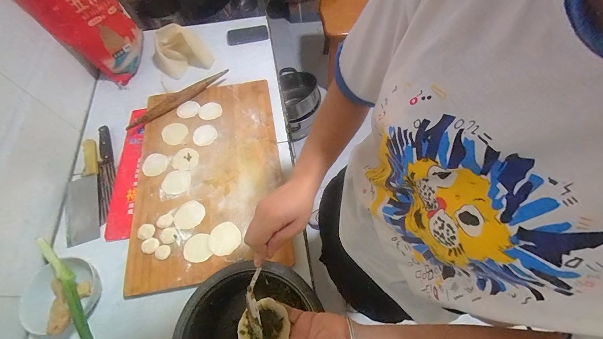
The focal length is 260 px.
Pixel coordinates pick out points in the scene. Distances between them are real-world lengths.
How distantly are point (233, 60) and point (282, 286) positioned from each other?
76.4 cm

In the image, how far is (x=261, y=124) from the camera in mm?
757

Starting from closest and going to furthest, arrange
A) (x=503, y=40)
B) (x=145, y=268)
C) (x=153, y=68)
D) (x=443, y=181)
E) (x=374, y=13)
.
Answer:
(x=503, y=40), (x=443, y=181), (x=374, y=13), (x=145, y=268), (x=153, y=68)

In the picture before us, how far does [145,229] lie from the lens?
2.009 feet

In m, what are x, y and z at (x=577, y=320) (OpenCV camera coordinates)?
(0.188, 0.103, 0.178)

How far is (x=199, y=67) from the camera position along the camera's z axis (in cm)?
92.6

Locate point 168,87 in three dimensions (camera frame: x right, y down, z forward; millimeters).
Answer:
(-466, -287, 914)

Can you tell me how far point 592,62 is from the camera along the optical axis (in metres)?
0.147

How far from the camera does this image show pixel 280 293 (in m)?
0.522

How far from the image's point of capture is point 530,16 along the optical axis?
0.552 feet

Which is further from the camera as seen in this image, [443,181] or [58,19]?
[58,19]

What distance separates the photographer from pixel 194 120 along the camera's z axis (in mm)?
777

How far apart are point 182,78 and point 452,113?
92.1cm

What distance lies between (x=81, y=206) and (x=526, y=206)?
2.847 feet

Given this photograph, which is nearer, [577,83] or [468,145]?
[577,83]

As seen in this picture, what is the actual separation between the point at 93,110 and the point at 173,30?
1.203 feet

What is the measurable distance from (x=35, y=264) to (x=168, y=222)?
0.957ft

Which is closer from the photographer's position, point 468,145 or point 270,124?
point 468,145

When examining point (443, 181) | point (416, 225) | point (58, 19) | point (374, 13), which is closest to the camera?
point (443, 181)

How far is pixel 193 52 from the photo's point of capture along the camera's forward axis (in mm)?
911

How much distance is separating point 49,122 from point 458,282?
0.987 metres

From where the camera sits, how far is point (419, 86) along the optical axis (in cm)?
24.0

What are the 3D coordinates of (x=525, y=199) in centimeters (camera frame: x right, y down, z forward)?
(15.6, 2.1, 18.2)
